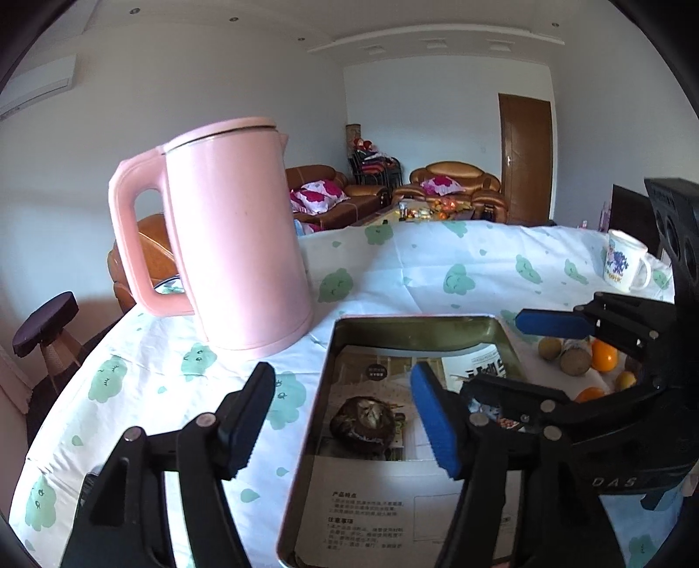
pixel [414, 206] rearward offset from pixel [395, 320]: 196 cm.
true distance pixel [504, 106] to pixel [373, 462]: 468 cm.
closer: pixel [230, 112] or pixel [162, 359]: Pixel [162, 359].
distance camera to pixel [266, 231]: 22 cm.
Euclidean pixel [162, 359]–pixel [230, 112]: 295 cm.
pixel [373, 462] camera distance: 16 cm.
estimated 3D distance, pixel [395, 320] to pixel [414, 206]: 221 cm.
